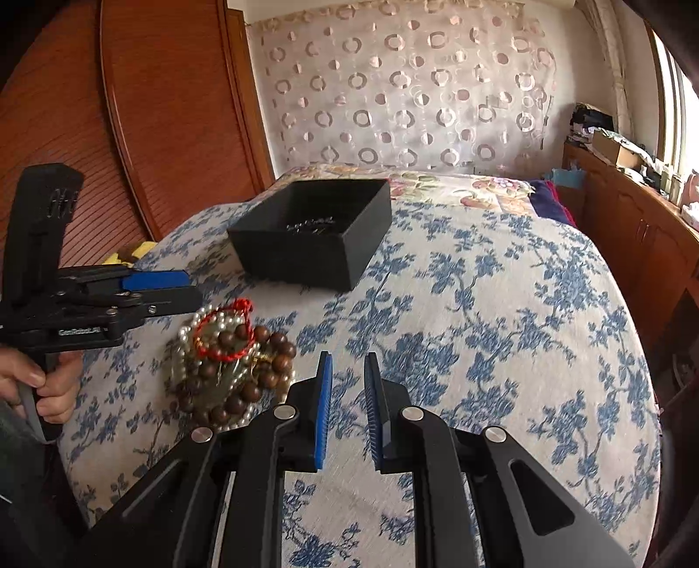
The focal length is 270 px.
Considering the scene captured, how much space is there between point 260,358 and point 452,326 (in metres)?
0.140

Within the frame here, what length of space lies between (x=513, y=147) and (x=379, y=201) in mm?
1989

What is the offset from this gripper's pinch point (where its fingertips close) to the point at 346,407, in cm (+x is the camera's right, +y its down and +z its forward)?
(-0.2, 3.2, 2.5)

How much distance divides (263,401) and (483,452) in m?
0.142

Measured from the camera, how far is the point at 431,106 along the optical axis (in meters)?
1.545

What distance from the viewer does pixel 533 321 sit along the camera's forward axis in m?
0.175

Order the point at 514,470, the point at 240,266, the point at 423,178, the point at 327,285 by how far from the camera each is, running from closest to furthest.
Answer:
1. the point at 514,470
2. the point at 327,285
3. the point at 240,266
4. the point at 423,178

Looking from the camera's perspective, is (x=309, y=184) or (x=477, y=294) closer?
(x=477, y=294)

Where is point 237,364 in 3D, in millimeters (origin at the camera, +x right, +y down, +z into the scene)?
(-76, 48, 170)

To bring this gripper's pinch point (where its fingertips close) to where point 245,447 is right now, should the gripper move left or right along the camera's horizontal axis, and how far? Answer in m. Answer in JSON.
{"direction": "left", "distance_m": 0.029}

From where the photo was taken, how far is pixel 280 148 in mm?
2110

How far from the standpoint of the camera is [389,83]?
1.507 meters

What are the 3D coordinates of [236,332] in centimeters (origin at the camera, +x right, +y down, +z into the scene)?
(-7.9, 2.7, 17.9)

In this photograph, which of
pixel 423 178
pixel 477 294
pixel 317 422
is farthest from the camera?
pixel 423 178

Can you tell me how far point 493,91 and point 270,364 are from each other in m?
2.147

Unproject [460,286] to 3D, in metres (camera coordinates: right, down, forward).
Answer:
(0.096, -0.007, 0.217)

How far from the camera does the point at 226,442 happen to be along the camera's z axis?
6.8 centimetres

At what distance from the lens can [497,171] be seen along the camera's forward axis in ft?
5.529

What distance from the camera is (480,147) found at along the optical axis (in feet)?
5.323

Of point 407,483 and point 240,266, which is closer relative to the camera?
point 407,483

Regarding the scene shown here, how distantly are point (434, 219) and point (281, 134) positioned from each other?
226.3cm

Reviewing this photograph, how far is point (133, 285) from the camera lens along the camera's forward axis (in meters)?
0.160

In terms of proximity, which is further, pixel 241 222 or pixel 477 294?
pixel 241 222

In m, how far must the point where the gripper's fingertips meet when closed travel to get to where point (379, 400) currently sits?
0.045

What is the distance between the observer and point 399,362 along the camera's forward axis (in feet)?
0.567

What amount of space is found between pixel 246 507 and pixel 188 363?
16.4 centimetres

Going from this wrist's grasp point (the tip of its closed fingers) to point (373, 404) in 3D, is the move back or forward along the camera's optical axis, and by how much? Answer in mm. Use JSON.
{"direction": "back", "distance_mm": 43}
